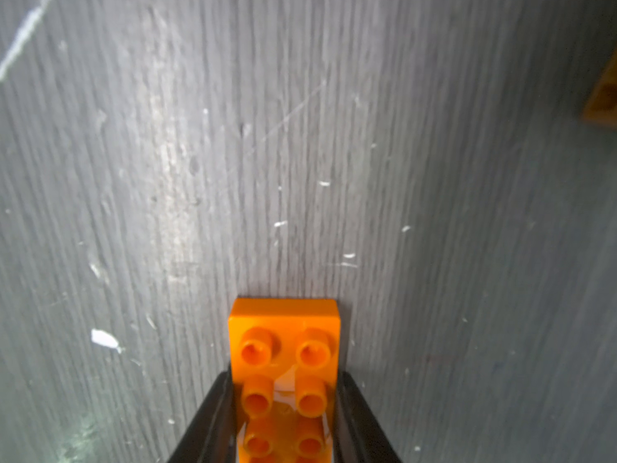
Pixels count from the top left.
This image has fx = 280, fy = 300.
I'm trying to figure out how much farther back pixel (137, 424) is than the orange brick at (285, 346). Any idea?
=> Just about 2.3 cm.
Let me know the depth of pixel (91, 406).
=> Pixel (91, 406) sits about 10.0 cm away.
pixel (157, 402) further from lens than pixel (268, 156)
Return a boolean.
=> true
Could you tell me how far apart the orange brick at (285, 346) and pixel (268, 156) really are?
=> Around 5.0 cm.
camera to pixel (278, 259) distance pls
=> I'd say 8.2 cm.
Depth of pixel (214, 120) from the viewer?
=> Roughly 6.9 cm from the viewpoint.
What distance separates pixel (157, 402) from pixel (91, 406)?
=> Straight line: 2.5 cm.
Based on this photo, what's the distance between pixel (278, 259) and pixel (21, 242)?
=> Just about 7.7 cm.
